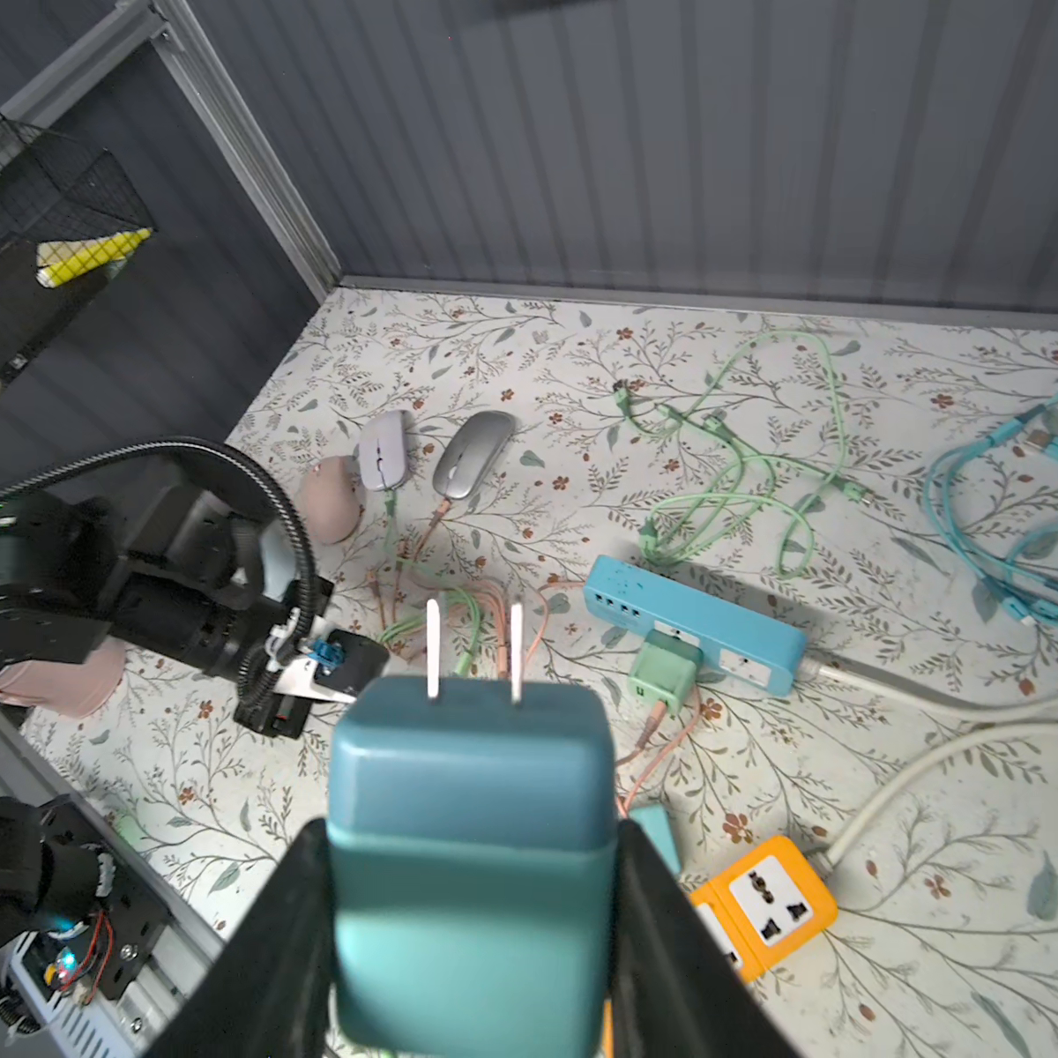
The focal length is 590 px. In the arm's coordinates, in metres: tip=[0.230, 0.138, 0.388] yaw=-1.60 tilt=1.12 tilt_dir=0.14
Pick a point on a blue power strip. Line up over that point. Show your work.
Blue power strip: at (743, 641)
Going straight down, the gripper lands at: (483, 857)
Error right in the picture ~ 0.080 m
Error up in the picture ~ 0.167 m
Picture right, in the arm's axes = (cos(yaw), sin(yaw)) = (cos(-1.60), sin(-1.60)) = (-0.029, -1.000)
Picture up, in the arm's axes = (-sin(yaw), cos(yaw)) = (1.000, -0.029)
Move = error right * picture right + error up * picture up = 0.080 * (-0.029, -1.000) + 0.167 * (1.000, -0.029) = (0.165, -0.085) m
Target = tip + move = (0.230, 0.138) + (0.165, -0.085) = (0.395, 0.053) m
Distance to move = sqrt(0.165**2 + (-0.085)**2) = 0.186 m
Already lined up (within 0.02 m)? 0.186 >= 0.02, so no
